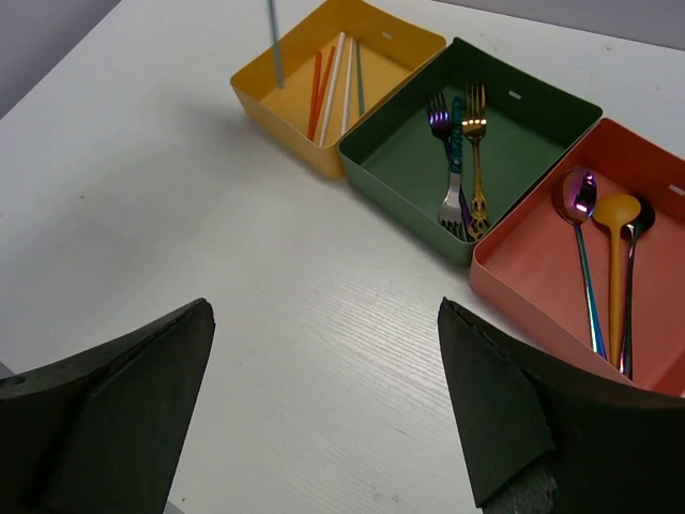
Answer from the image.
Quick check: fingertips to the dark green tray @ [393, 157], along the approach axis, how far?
32.8 cm

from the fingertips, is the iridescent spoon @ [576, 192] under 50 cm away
yes

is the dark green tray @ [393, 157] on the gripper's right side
yes

